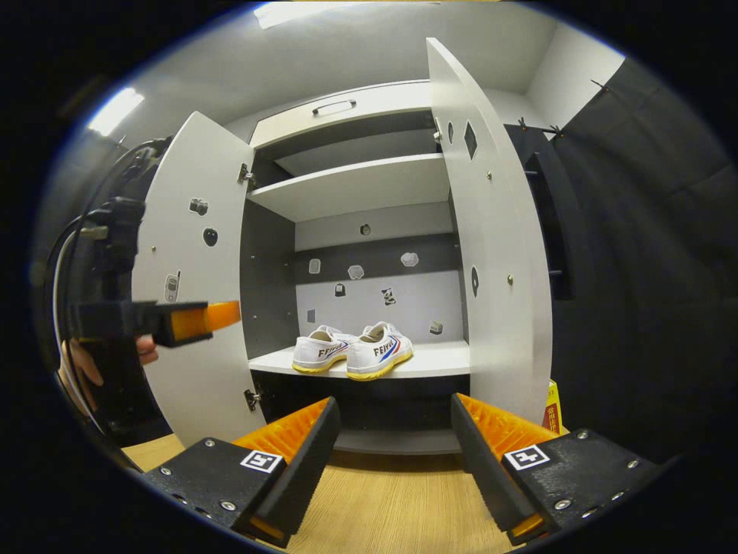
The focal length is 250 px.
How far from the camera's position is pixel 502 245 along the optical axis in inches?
6.91

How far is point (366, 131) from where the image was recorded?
525 millimetres

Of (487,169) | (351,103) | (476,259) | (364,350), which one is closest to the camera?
(487,169)

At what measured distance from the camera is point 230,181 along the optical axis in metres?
0.465

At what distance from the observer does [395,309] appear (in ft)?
2.228

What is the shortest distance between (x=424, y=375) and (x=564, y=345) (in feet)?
2.034

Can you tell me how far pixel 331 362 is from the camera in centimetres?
45.8

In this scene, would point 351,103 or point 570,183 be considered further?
point 570,183

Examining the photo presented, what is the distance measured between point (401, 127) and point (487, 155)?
46.5cm

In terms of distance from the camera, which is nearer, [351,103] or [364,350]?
[364,350]

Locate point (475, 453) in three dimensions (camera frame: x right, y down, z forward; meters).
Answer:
(0.047, 0.093, 0.077)

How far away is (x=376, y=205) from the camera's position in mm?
692

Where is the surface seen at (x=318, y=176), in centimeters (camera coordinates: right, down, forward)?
(-11.5, -24.9, 49.1)

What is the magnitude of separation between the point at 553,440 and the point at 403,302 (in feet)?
2.043

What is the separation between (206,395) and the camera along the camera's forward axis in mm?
342

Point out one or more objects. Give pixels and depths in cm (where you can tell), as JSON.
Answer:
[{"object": "yellow box", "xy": [553, 419], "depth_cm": 31.4}, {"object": "wooden floor", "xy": [376, 508]}]

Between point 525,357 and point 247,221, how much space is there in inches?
24.67

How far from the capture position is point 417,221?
27.35 inches
